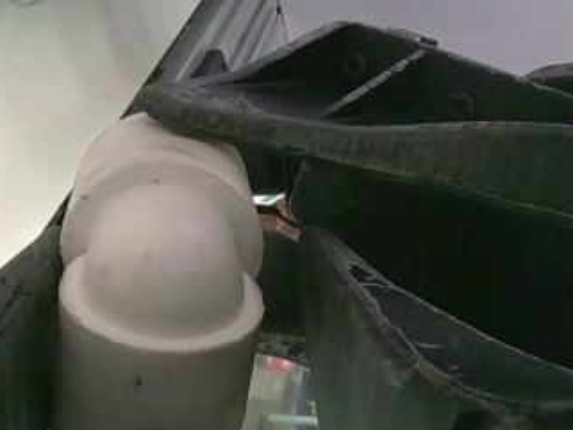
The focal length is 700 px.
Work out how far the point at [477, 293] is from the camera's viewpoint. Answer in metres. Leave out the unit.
0.185
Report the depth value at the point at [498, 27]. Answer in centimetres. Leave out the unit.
71.0
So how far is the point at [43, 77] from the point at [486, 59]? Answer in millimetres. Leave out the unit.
528
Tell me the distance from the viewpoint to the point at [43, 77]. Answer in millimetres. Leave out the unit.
327
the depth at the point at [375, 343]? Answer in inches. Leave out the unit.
3.7
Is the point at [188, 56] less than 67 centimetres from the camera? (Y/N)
Y.
